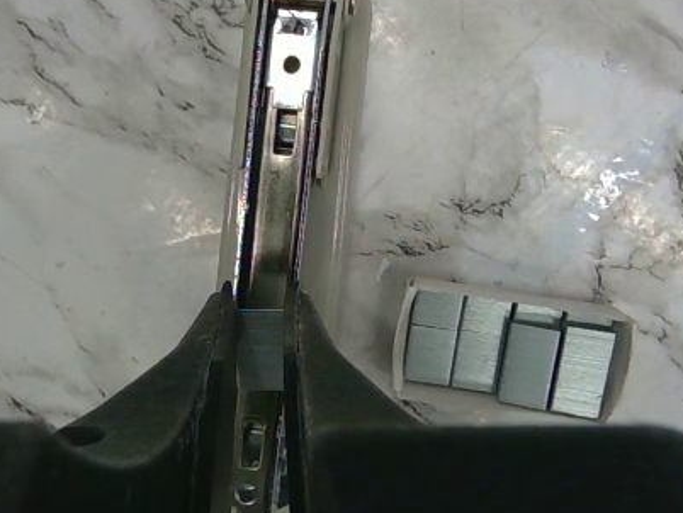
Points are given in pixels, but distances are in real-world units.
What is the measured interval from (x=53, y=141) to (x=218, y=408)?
0.13 meters

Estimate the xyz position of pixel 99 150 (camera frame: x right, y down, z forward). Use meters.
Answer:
(-0.070, -0.031, 0.186)

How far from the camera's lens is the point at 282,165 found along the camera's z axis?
5.96 inches

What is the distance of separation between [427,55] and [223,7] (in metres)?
0.06

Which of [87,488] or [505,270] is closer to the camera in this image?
[87,488]

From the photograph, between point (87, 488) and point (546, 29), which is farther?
point (546, 29)

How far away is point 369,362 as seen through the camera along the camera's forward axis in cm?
19.3

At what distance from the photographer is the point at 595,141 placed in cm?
17.7

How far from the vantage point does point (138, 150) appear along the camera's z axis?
0.607 feet

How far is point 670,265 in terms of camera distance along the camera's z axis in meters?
0.18

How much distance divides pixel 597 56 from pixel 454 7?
3.8 cm

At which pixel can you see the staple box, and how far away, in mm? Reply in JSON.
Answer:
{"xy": [510, 347], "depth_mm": 181}

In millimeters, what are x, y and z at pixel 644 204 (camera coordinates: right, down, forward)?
(79, -14, 180)

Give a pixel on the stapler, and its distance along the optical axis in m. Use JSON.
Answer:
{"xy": [293, 68], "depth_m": 0.149}

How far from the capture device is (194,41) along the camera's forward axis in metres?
0.18

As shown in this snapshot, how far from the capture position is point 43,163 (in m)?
0.19

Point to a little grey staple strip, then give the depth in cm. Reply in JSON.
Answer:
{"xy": [260, 340], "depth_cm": 14.3}

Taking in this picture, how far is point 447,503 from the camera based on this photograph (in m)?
0.03

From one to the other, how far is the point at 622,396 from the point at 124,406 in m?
0.15
